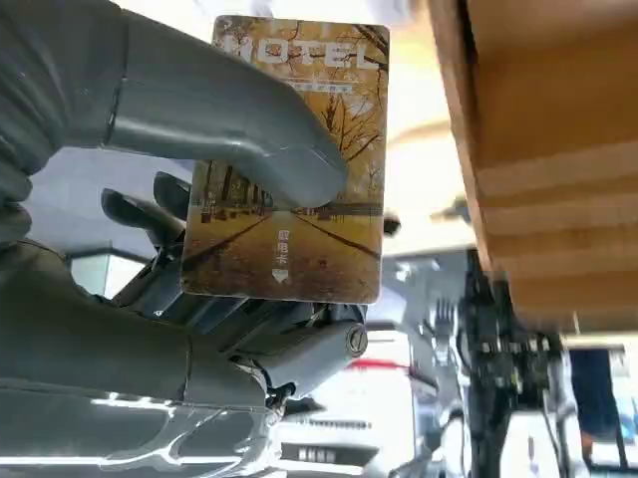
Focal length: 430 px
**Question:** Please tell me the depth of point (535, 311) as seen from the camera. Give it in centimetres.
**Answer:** ~19.4 centimetres

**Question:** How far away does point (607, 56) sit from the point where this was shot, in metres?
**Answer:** ~0.150 metres

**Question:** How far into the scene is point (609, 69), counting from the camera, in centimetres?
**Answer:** ~14.8 centimetres

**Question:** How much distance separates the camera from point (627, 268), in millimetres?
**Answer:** ~183 millimetres

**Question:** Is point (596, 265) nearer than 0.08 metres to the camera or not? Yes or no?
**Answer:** no

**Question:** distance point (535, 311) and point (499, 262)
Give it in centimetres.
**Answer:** ~3.1 centimetres

